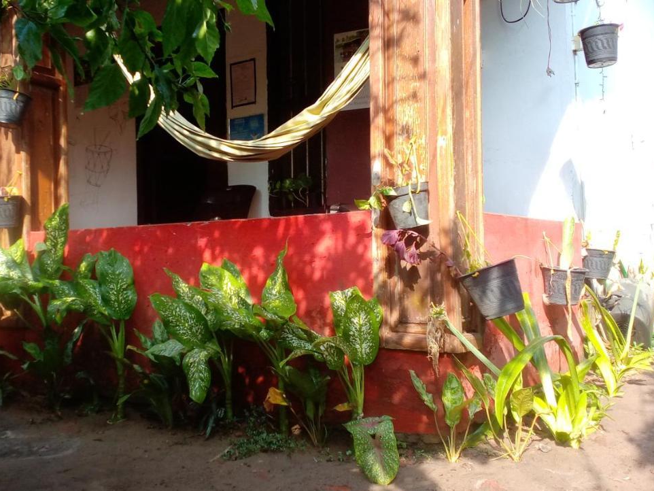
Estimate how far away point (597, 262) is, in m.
5.008
